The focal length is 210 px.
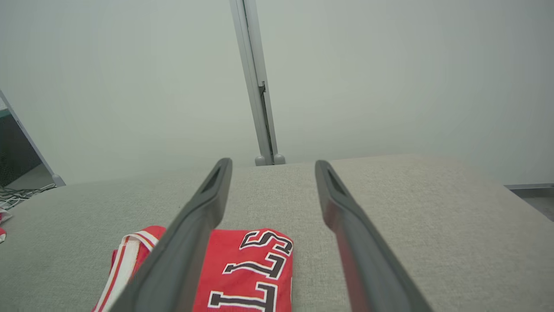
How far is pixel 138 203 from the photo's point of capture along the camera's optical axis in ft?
1.311

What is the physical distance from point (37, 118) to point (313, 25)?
1.108 metres

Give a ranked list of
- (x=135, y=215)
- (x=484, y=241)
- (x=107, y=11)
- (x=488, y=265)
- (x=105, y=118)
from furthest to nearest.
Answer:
(x=105, y=118), (x=107, y=11), (x=135, y=215), (x=484, y=241), (x=488, y=265)

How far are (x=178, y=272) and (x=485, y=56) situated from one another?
815mm

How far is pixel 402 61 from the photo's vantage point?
574mm

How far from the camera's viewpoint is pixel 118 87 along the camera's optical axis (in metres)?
0.707

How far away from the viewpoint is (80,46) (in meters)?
0.656

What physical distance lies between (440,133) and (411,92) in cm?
17.5

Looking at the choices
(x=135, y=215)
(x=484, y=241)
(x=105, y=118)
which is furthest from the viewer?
(x=105, y=118)

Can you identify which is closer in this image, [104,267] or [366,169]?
[104,267]

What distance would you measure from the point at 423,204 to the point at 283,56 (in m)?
0.504

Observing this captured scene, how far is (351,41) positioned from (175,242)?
646 millimetres

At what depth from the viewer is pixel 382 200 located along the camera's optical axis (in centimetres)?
31.6

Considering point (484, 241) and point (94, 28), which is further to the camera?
point (94, 28)

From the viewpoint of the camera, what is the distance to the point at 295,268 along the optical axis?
0.775 feet

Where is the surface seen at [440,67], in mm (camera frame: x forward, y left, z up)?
(567, -455, 234)

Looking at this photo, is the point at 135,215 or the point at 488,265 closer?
the point at 488,265

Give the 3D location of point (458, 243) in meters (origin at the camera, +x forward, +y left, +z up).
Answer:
(0.239, -0.216, -0.107)

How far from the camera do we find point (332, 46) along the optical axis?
1.900ft

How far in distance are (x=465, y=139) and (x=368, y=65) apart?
40.1cm

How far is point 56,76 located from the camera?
71.2 cm

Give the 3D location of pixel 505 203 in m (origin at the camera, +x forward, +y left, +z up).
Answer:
(0.287, -0.331, -0.073)

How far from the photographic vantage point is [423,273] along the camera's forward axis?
0.215 metres
